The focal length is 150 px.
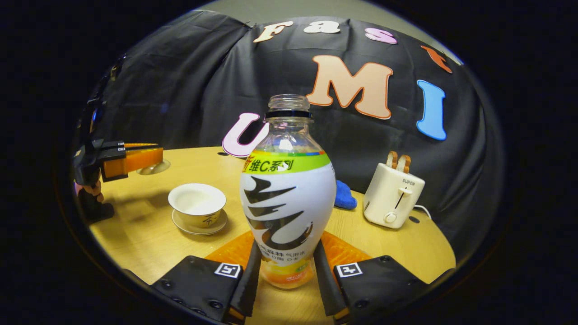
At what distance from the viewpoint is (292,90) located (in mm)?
608

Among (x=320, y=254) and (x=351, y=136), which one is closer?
(x=320, y=254)

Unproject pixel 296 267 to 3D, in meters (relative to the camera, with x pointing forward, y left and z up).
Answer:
(0.090, -0.006, -0.094)

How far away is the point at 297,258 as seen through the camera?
0.083m

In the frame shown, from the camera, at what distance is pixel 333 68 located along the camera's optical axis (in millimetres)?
508

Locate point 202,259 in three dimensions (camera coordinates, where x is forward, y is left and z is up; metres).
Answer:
(0.063, 0.058, -0.071)

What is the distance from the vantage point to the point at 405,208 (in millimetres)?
269

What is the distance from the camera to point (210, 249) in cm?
14.9

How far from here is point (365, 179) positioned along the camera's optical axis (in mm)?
555

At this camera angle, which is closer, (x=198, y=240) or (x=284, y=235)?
(x=284, y=235)

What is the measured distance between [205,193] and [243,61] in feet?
3.260

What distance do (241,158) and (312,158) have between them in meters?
0.651

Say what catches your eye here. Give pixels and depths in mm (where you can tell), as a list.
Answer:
- toaster [391,195]: 292 mm
- teacup [197,204]
- water bottle [287,194]

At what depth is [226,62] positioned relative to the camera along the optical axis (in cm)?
70.9

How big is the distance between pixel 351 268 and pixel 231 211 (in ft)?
0.845

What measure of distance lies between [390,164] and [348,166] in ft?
0.711

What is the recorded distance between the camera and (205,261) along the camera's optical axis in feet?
0.206

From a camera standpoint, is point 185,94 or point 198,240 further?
point 185,94
